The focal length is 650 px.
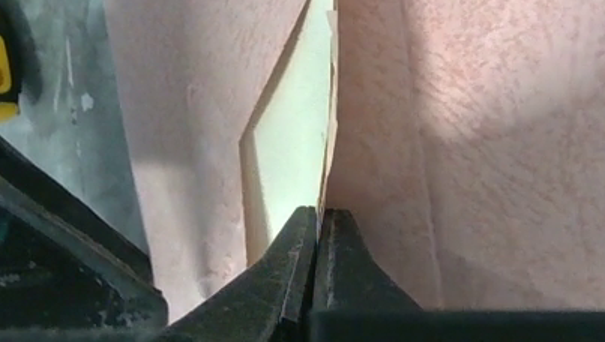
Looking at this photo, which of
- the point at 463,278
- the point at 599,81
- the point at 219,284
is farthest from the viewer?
the point at 219,284

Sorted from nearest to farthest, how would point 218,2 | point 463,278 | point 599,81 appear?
point 599,81 → point 463,278 → point 218,2

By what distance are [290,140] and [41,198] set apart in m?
0.08

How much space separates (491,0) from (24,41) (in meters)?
0.19

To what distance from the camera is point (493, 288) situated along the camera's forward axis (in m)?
0.13

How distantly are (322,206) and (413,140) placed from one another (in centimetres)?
2.6

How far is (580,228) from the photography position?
112 mm

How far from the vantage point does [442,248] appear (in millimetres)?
133

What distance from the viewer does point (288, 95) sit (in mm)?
153

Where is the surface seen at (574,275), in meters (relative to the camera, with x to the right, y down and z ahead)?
(0.049, 0.019, 0.115)

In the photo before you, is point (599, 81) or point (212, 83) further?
point (212, 83)

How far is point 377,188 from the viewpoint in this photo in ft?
0.46

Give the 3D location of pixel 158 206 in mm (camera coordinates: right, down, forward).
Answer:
(-43, 10, 202)

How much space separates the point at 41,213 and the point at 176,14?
6.2cm

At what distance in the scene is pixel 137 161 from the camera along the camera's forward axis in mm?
207

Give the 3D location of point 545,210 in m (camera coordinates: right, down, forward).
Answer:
(0.044, 0.007, 0.116)

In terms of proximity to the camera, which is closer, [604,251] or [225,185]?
[604,251]

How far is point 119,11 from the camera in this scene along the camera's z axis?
0.648ft

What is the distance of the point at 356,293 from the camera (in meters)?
0.09

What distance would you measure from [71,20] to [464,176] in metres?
0.15

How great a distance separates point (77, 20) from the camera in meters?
0.22

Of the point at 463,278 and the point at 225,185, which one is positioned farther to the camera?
the point at 225,185

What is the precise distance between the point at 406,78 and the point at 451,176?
0.02 metres
